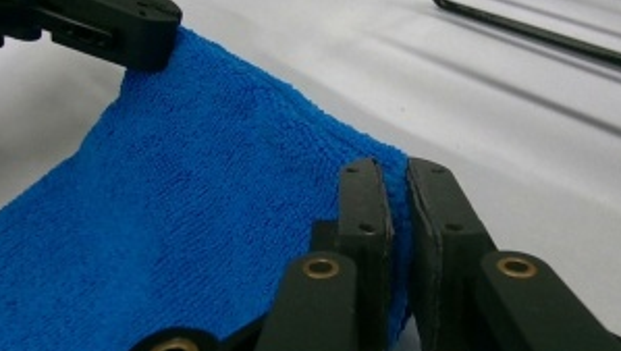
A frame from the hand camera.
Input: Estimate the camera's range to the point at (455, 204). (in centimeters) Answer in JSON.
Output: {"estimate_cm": 8.2}
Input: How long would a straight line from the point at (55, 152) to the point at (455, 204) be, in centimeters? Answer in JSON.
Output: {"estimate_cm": 20.7}
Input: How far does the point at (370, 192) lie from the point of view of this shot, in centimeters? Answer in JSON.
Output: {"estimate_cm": 8.8}
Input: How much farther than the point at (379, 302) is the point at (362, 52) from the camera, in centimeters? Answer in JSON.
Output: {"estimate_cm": 11.1}
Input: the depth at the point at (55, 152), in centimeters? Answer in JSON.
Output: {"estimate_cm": 22.6}
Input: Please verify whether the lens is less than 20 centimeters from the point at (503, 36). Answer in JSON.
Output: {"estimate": true}
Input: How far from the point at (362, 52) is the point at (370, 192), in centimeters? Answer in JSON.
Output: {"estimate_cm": 11.4}
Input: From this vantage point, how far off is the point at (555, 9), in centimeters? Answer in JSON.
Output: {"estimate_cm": 16.4}
